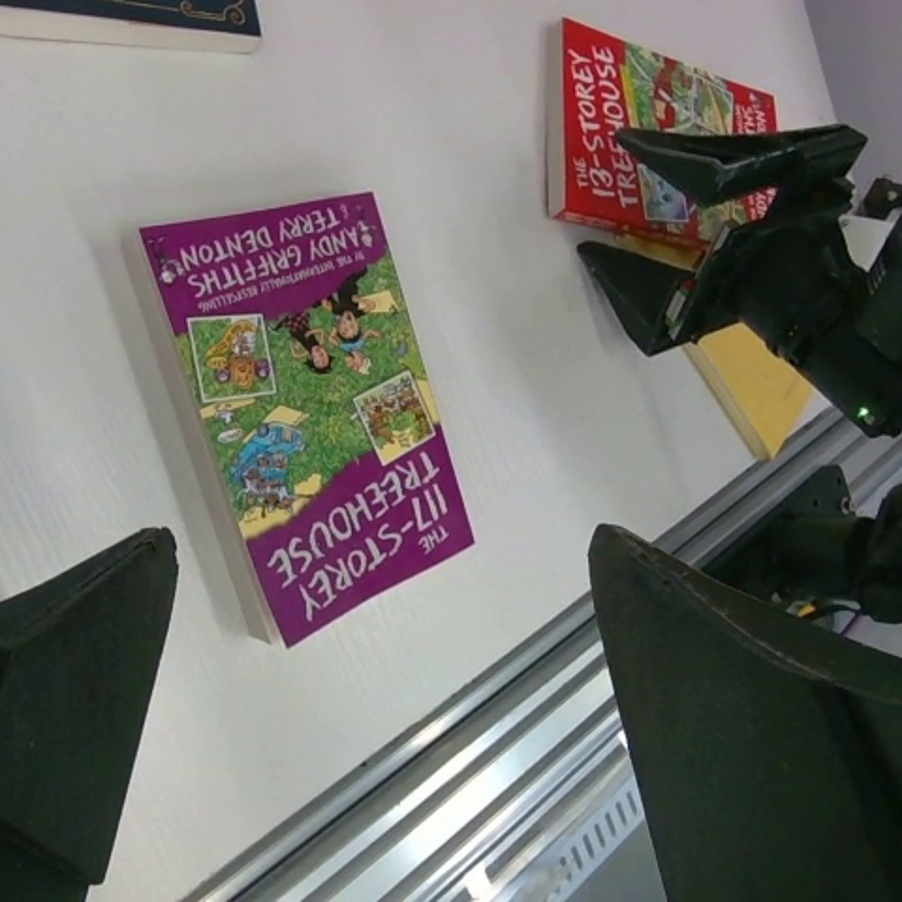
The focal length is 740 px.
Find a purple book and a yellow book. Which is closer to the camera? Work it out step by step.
Purple book: pixel (294, 352), depth ≈ 35.1 cm
Yellow book: pixel (762, 393), depth ≈ 55.8 cm
Comparison: 35.1 < 55.8
Closer: purple book
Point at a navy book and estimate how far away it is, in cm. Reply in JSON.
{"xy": [222, 27], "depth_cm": 35.2}
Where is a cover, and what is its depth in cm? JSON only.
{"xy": [615, 83], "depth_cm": 48.1}
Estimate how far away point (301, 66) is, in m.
0.389
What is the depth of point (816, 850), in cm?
7.1
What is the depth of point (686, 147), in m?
0.395
